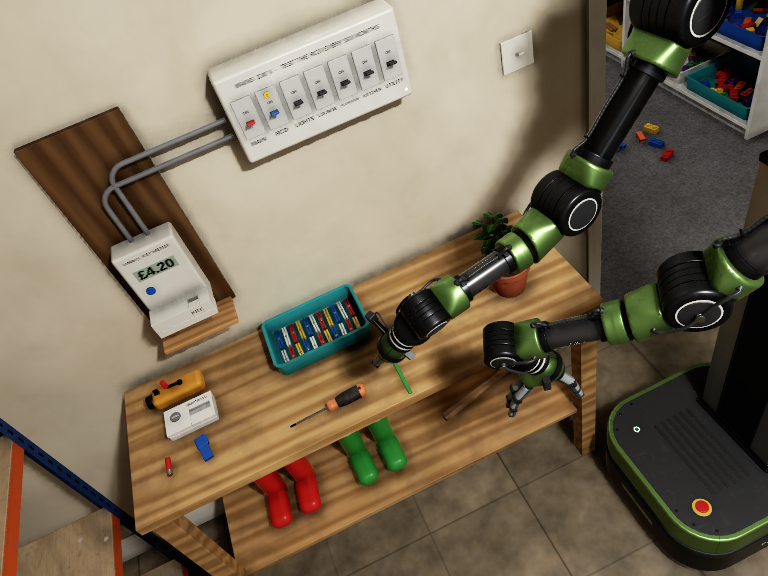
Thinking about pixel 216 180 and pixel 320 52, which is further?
pixel 216 180

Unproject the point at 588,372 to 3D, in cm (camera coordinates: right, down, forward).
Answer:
(57.8, 23.9, 172.9)

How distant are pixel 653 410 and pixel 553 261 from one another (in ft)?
1.99

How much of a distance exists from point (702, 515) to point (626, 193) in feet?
5.42

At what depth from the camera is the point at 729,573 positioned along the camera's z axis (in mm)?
1741

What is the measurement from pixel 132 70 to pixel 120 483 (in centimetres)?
134.4

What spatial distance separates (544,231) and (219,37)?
0.75 m

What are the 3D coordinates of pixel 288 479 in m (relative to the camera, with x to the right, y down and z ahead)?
(-0.308, 0.618, 1.974)

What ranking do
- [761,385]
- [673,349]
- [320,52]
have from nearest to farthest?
[320,52], [761,385], [673,349]

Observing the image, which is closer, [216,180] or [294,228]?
[216,180]

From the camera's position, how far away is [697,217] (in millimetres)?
2662

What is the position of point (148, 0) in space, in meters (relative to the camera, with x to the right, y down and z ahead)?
(-0.440, -0.537, 1.142)

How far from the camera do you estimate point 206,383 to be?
5.403 ft

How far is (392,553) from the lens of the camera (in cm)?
200.4

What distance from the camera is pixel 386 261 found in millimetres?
1778

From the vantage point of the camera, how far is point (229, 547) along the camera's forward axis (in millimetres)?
2154

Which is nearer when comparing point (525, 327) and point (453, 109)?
point (525, 327)

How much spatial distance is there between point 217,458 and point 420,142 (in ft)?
3.05

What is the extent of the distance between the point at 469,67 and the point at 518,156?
332mm

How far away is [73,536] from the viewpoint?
172.5 cm

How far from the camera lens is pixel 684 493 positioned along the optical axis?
166.9 cm

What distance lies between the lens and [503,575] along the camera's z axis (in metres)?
1.88

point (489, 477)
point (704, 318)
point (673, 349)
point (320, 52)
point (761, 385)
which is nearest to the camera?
point (704, 318)
